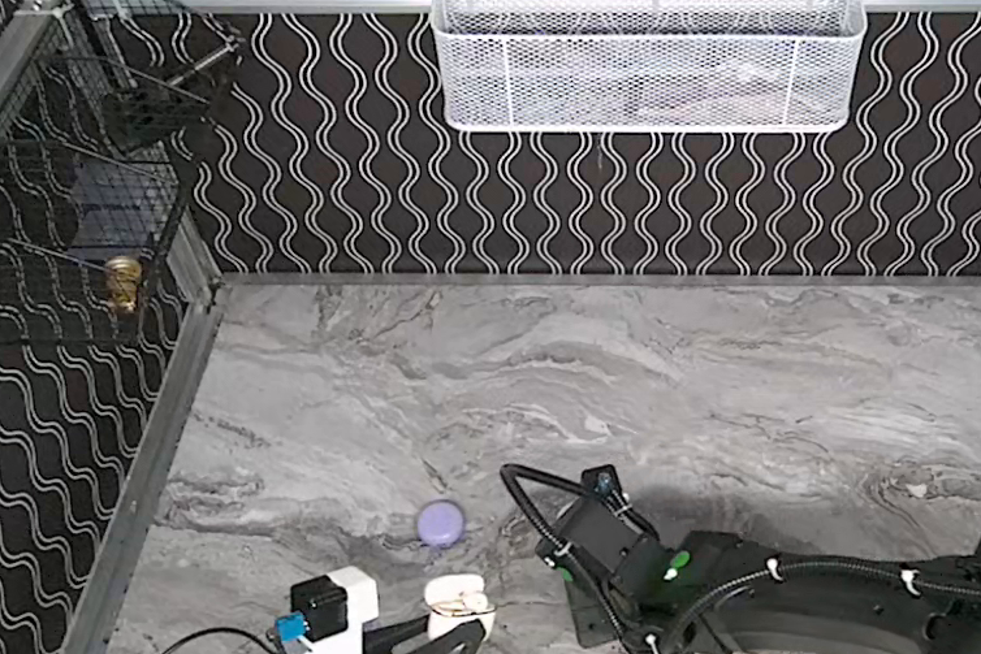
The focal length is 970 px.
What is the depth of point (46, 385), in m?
0.944
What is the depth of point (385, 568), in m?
0.978
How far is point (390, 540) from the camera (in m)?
1.003
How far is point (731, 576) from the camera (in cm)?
65.2
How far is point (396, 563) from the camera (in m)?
0.986
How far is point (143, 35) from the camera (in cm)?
100.0
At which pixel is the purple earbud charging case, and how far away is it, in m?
(441, 524), 1.004 m
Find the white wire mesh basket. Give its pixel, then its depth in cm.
(536, 50), 103.9 cm
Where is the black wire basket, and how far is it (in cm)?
(61, 211), 95.6 cm
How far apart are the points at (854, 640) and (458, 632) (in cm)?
28.5
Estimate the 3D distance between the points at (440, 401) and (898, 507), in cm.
52.0
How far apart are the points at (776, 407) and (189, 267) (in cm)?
74.6
